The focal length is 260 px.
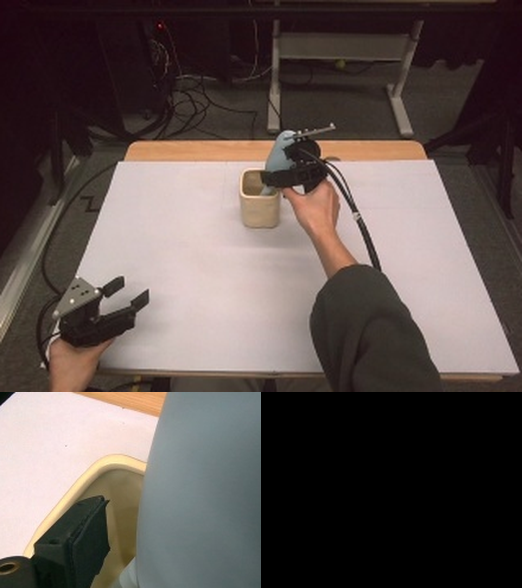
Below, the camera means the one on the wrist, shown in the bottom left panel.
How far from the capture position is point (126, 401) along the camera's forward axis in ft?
1.27

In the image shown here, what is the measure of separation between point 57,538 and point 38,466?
0.27m

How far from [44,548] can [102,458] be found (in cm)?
8.6

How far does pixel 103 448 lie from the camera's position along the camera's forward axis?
0.32 metres

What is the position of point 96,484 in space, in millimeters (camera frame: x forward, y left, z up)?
(155, 19, 3)

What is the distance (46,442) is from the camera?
1.164 feet

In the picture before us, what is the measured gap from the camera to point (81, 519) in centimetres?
9.1

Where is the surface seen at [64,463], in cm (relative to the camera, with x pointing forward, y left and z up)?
(32.3, 7.6, 3.0)

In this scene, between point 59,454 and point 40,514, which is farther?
point 59,454

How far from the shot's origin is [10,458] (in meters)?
0.36

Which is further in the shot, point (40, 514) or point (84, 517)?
point (40, 514)

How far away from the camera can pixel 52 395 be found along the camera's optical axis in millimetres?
414

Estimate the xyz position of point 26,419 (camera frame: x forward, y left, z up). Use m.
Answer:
(0.396, 0.144, 0.098)

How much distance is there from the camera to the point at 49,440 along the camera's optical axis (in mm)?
356

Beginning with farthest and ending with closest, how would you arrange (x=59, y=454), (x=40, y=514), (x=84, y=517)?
(x=59, y=454) → (x=40, y=514) → (x=84, y=517)

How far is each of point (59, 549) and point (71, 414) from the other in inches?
12.95

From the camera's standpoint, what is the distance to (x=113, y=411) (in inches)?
13.92

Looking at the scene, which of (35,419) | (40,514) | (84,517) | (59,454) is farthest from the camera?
(35,419)

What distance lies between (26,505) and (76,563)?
242 mm

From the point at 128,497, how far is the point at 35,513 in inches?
6.47

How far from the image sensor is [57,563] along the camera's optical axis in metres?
0.08

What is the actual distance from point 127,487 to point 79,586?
3.37 inches
